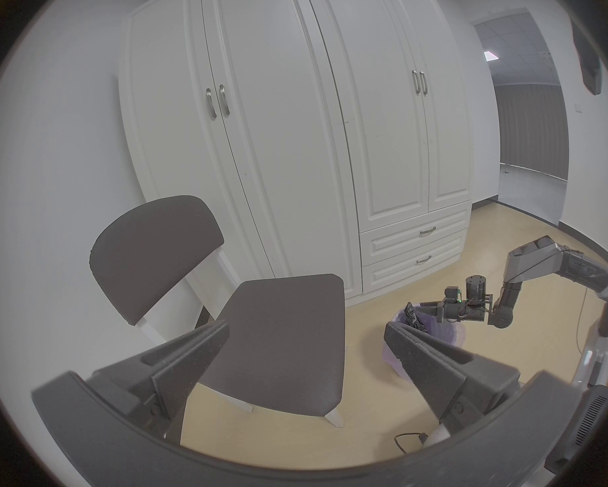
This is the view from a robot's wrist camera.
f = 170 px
Question: For the log: distance between pixel (x=269, y=218) and pixel (x=235, y=337) in centimeters?
Answer: 41.1 centimetres

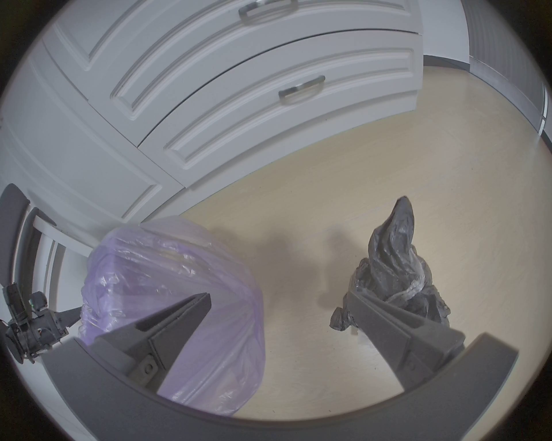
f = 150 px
Question: For the log: distance between pixel (x=326, y=180) and pixel (x=266, y=202) in centimeters?
Answer: 14.9 centimetres

